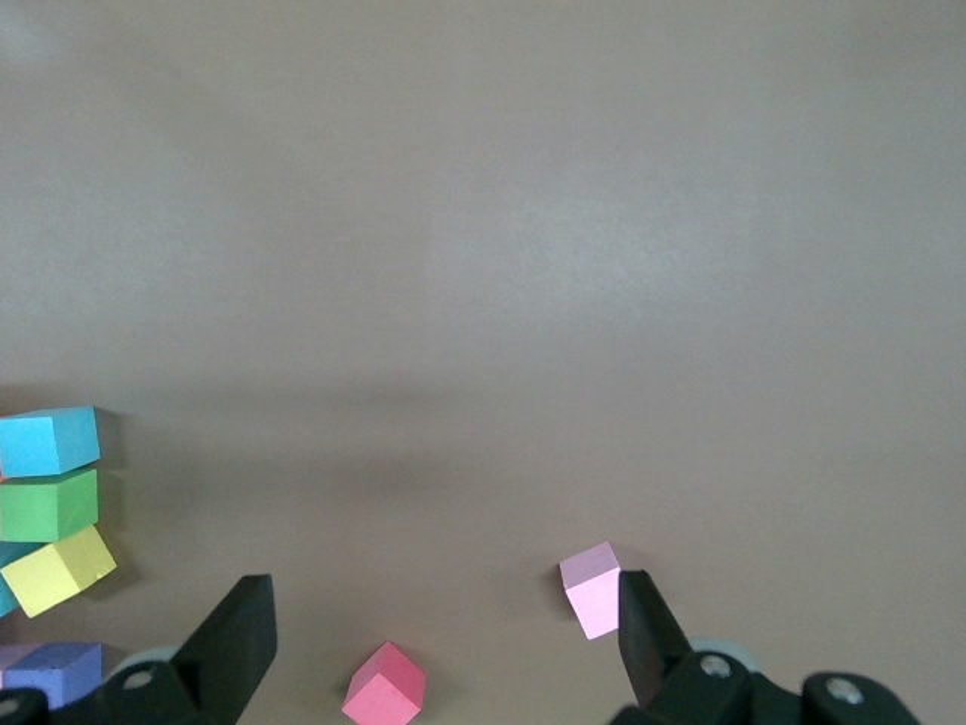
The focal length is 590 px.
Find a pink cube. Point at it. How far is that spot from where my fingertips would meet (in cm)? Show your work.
Where the fingertips would meet: at (447, 577), depth ≈ 16.4 cm
Pink cube: at (592, 573), depth ≈ 59.2 cm
Forward = object depth - fingertip depth = 59.2 - 16.4 = 42.8 cm
Right of the fingertips ≈ 11.9 cm
Down from the fingertips ≈ 15.2 cm
Distance = √(forward² + right² + down²) = √(42.8² + 11.9² + 15.2²) = 47.0 cm
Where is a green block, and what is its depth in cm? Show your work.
Location: (46, 509)
Opposite edges: (49, 476), (49, 541)
Size in pixels = 541 - 476 = 65 px
Physical size ≈ 6.5 cm
Distance = focal length × physical size / size in pixels = 590 × 6.5 / 65 = 59.0 cm
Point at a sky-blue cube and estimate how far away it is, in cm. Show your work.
Location: (52, 441)
Opposite edges: (46, 409), (51, 474)
Size in pixels = √((51 - 46)² + (474 - 409)²) = 65 px
Physical size ≈ 6.5 cm
Distance = focal length × physical size / size in pixels = 590 × 6.5 / 65 = 59.0 cm
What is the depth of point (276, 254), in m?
0.615
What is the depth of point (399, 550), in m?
0.645
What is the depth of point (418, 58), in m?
0.595
